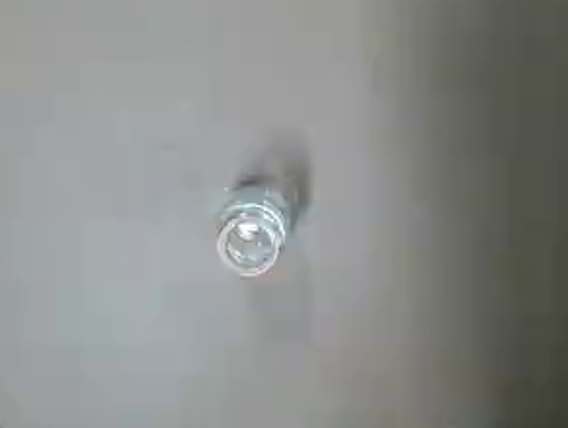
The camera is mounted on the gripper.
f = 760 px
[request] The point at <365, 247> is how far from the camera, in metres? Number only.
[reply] 0.619
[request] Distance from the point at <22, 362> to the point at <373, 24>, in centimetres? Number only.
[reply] 40.5
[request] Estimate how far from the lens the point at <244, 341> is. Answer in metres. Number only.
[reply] 0.637
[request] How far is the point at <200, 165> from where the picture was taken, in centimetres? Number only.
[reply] 60.8
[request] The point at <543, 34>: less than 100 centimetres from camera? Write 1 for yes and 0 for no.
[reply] 1
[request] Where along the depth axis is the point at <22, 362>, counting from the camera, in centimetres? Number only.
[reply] 64.6
